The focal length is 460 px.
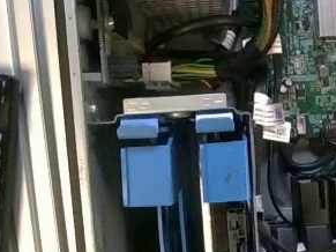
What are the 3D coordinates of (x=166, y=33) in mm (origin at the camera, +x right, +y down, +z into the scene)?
(0, -51, 259)

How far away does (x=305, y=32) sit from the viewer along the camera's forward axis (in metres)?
0.33

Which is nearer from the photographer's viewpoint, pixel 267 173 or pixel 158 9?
pixel 158 9

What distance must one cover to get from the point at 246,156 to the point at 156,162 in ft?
0.13

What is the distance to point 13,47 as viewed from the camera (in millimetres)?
373

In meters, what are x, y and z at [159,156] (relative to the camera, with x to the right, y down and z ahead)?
(-0.003, 0.013, 0.201)

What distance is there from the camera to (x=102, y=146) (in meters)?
0.20

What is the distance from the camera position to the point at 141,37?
0.27 meters

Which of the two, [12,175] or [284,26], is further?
[12,175]

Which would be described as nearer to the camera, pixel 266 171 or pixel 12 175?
pixel 266 171

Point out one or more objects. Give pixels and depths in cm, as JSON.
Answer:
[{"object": "disk", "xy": [225, 238], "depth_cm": 20.7}]

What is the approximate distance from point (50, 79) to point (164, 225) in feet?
0.62

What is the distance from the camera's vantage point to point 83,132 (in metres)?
0.19

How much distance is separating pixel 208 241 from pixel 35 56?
22.9 centimetres

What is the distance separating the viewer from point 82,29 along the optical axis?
0.20m

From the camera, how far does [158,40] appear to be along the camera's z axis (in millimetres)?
264

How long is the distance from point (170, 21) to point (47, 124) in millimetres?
143

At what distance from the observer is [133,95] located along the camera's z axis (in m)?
0.24
